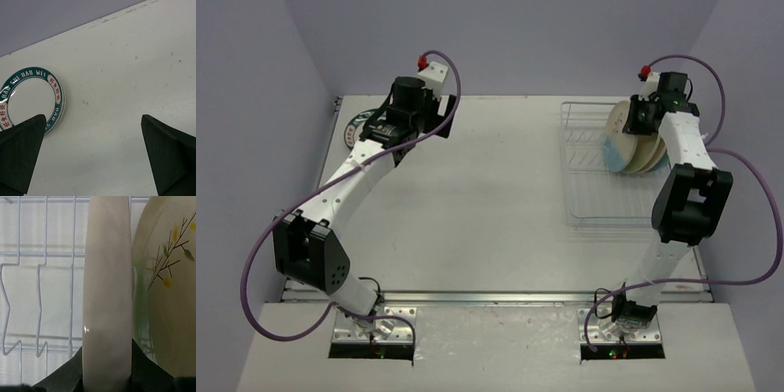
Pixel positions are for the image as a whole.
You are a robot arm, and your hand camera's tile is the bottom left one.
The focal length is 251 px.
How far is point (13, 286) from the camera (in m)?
0.303
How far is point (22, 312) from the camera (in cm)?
30.6
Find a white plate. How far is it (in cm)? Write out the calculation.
Position in the image: (106, 277)
Edges: (83, 305), (131, 305)
Size in the image = 131 − 83 = 48 px
Physical size ≈ 1.7 cm
Distance = focal length × physical size / size in the image = 251 × 1.7 / 48 = 8.9 cm
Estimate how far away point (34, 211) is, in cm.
29.1
